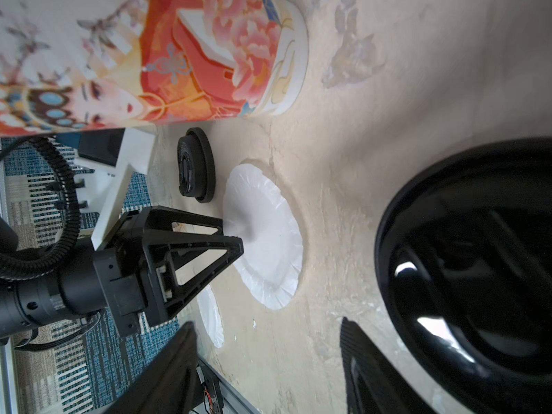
Find how much deeper pixel (327, 145) is than pixel (417, 306) in this image.
Around 4 cm
How far is pixel (327, 145) to pixel (507, 336)?
Around 10 cm
Camera-to-pixel (287, 359) range?
Around 21 cm
Does the camera see pixel (314, 214) from a shorter distance than pixel (288, 73)? True or false?
False
